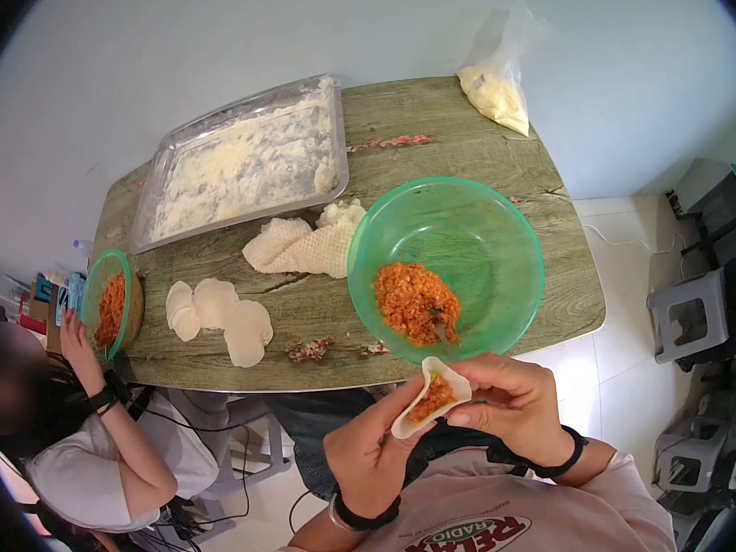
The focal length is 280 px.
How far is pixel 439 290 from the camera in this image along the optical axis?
34.8 centimetres

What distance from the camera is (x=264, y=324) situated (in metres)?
0.397

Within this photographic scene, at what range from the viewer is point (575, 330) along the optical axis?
336mm

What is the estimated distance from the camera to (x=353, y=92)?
1.707 ft

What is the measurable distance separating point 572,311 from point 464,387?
0.280 metres

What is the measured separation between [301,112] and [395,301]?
452 mm

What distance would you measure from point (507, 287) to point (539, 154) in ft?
0.939

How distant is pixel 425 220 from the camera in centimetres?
40.6

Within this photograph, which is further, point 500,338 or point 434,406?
point 500,338

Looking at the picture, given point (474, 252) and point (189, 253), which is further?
point (189, 253)

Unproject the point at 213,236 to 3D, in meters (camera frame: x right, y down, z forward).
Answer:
(-0.287, -0.071, 0.464)

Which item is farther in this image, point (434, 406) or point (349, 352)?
point (349, 352)

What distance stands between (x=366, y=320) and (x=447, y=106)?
1.498 feet

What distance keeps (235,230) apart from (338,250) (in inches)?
8.78

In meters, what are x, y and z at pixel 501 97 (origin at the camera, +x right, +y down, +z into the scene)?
(0.256, -0.342, 0.420)

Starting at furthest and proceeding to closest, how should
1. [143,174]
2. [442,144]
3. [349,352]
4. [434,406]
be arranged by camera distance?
1. [143,174]
2. [442,144]
3. [349,352]
4. [434,406]

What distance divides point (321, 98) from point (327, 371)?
0.537m

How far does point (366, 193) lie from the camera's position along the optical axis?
1.439ft

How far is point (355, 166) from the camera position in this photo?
0.462m

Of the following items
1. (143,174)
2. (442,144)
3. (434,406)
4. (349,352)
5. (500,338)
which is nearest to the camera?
(434,406)

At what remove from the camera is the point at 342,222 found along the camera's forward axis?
0.363m

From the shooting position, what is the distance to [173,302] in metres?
0.418

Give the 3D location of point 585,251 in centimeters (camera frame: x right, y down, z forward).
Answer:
(36.1, -3.7, 36.7)
